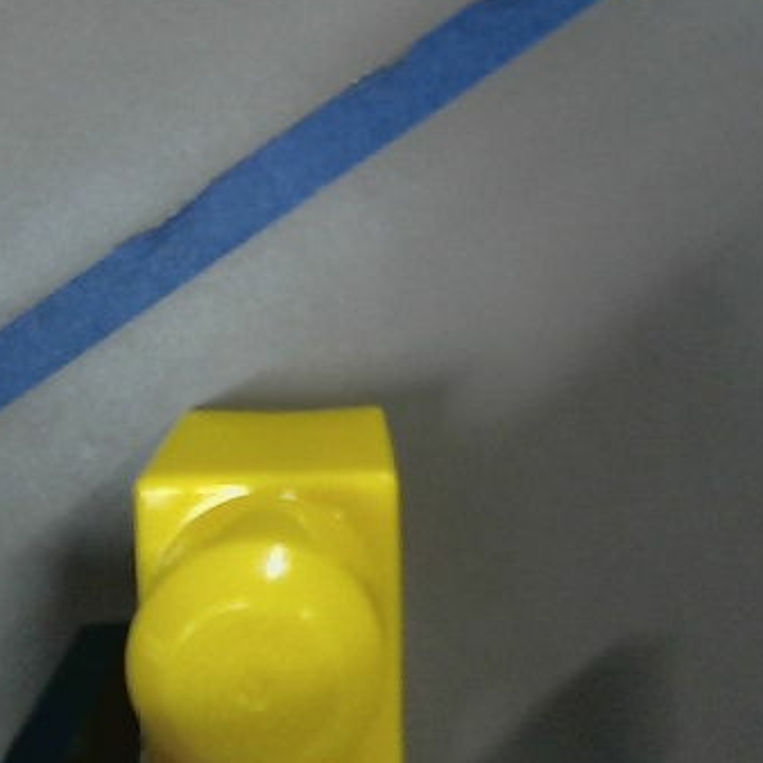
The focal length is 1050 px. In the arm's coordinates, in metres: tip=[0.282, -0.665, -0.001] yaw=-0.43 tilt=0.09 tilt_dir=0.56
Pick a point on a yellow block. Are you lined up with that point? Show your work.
Yellow block: pixel (263, 664)
Spot straight below the gripper: (461, 633)
Error right in the picture ≈ -0.027 m
Error up in the picture ≈ 0.016 m (as if seen from straight overhead; perspective puts the point's pixel below the landing spot)
Picture right, in the arm's axes = (cos(yaw), sin(yaw)) = (cos(-0.43), sin(-0.43)) = (0.909, -0.417)
Picture up, in the arm's axes = (-sin(yaw), cos(yaw)) = (0.417, 0.909)
Move = error right · picture right + error up · picture up = -0.027 · (0.909, -0.417) + 0.016 · (0.417, 0.909) = (-0.018, 0.026) m
Target = tip + move = (0.282, -0.665) + (-0.018, 0.026) = (0.264, -0.639) m
Length of the move = √((-0.018)² + 0.026²) = 0.032 m
Lined up (within 0.02 m)? 0.032 ≥ 0.02, so no
